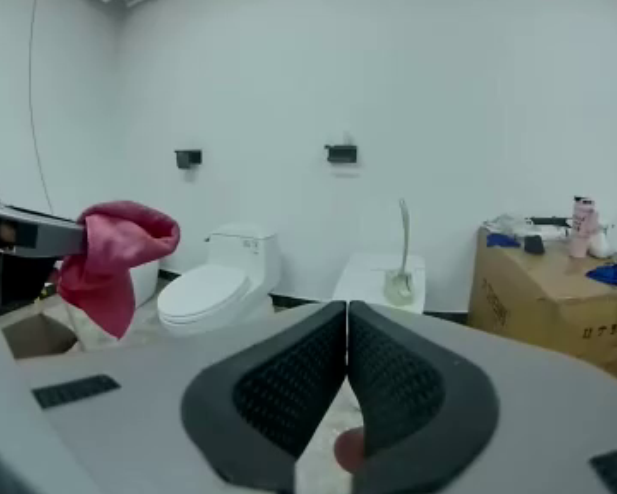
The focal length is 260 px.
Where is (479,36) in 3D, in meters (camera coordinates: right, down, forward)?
(0.901, -1.100, 0.898)

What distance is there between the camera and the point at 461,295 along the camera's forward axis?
4.596 feet

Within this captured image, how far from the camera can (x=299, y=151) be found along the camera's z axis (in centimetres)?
147.4

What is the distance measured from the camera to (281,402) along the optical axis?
0.083m

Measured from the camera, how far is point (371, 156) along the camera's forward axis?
52.56 inches

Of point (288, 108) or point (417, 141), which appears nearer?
point (417, 141)

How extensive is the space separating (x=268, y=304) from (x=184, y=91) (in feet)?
5.296

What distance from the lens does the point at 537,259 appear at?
2.630ft

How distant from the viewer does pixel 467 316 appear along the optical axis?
55.90 inches

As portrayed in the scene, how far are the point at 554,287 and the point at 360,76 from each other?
1.343 m

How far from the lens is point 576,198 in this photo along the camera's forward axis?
0.706 metres

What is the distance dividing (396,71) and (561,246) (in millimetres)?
1254

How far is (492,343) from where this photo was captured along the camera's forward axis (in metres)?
0.072

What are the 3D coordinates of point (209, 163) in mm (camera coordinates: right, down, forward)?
(-707, -556, 1737)

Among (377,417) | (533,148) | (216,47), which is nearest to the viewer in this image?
(377,417)

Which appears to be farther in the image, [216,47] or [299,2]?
[216,47]

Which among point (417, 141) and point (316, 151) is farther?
point (316, 151)

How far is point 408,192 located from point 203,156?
1.419 metres

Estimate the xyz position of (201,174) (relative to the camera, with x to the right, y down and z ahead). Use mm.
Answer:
(-785, -495, 1791)

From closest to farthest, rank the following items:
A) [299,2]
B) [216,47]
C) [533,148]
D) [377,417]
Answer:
[377,417]
[533,148]
[299,2]
[216,47]

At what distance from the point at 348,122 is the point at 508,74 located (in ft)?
3.117

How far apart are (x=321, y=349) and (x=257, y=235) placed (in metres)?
1.348

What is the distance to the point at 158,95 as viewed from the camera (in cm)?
175.5
